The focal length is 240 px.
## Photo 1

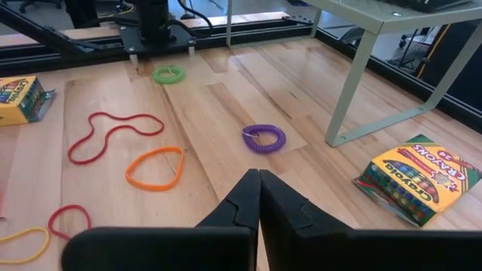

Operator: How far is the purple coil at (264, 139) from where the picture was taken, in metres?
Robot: around 0.311 metres
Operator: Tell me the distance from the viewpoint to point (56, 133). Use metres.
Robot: around 0.296 metres
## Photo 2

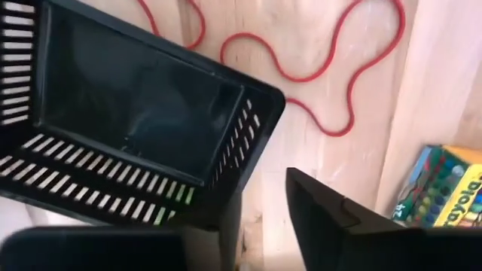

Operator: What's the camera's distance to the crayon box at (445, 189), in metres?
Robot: around 0.164 metres
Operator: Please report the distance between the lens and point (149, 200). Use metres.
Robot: around 0.160 metres
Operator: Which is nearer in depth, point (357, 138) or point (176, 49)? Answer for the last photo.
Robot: point (176, 49)
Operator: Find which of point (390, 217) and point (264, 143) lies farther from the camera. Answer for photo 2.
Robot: point (390, 217)
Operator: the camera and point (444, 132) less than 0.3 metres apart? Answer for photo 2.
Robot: yes
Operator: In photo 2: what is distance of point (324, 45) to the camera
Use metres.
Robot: around 0.148 metres
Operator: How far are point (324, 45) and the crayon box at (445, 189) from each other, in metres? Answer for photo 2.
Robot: around 0.128 metres
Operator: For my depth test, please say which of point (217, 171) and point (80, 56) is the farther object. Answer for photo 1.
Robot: point (80, 56)
